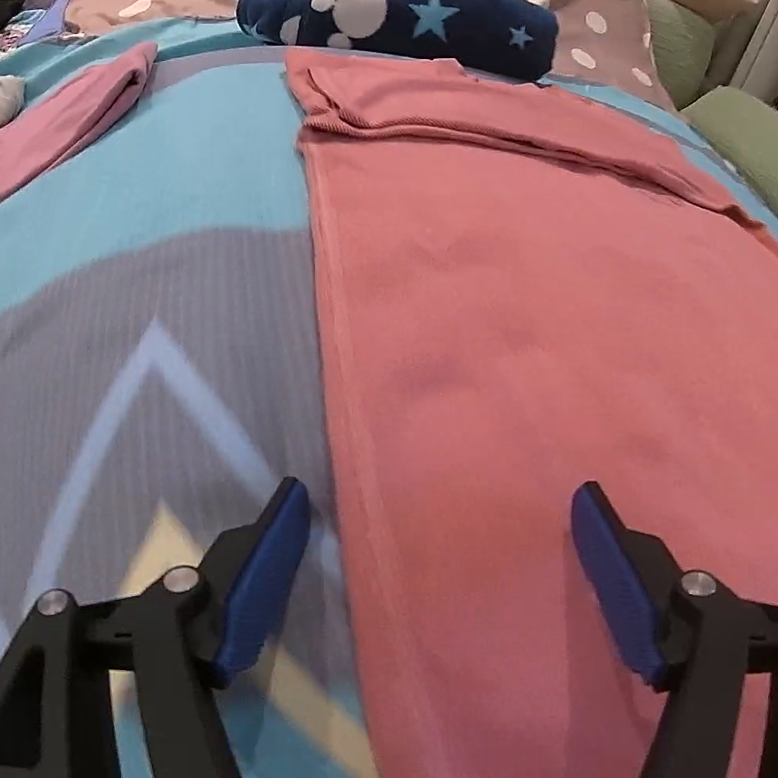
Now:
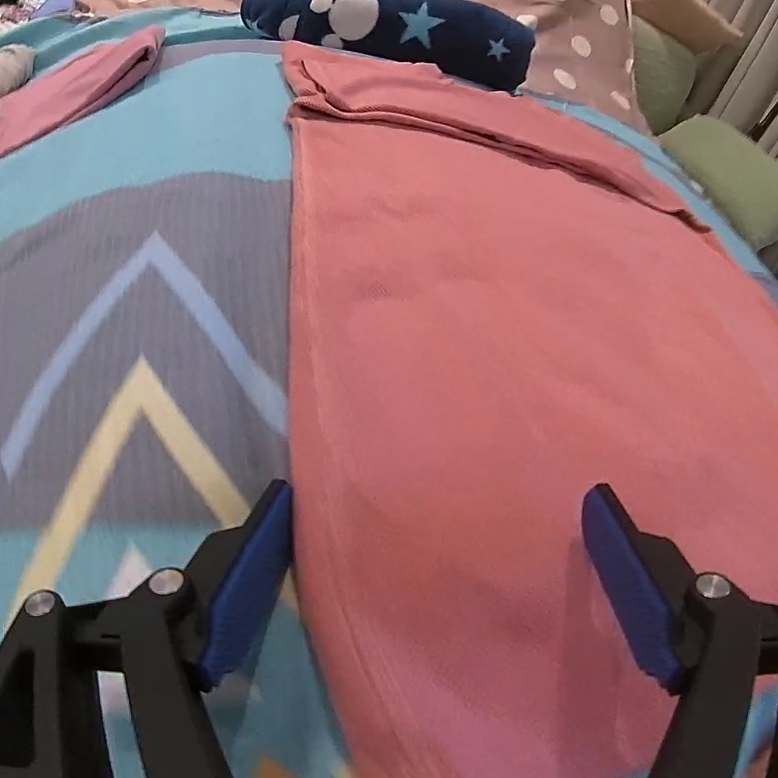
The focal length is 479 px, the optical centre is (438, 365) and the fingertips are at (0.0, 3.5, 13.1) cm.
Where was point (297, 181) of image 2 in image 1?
[316, 225]
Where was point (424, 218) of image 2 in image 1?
[462, 253]
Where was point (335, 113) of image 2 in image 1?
[352, 132]
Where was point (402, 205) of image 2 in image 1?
[436, 241]
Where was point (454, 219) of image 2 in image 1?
[496, 249]
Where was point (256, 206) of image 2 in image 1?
[269, 266]
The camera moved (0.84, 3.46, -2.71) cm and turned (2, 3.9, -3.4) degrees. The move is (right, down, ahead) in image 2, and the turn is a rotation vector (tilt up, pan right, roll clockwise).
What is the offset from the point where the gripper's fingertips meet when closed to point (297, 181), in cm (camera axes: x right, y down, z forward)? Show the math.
Match in image 1: (316, 225)
Lens distortion: too large to triangulate
Depth ≈ 20.5 cm
Right of the camera ≈ -6.6 cm
Down from the camera ≈ -8.6 cm
From the fingertips = (right, down, depth) - fingertips = (-6.6, -8.6, 20.5) - (0.0, 3.5, 13.1) = (-6.6, -12.1, 7.4) cm
Between the fingers? no
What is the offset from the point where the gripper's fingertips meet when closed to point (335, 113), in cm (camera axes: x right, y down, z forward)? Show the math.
Match in image 1: (352, 132)
Lens distortion: too large to triangulate
Depth ≈ 26.6 cm
Right of the camera ≈ -6.4 cm
Down from the camera ≈ -15.8 cm
From the fingertips = (right, down, depth) - fingertips = (-6.4, -15.8, 26.6) - (0.0, 3.5, 13.1) = (-6.4, -19.3, 13.5) cm
Between the fingers? no
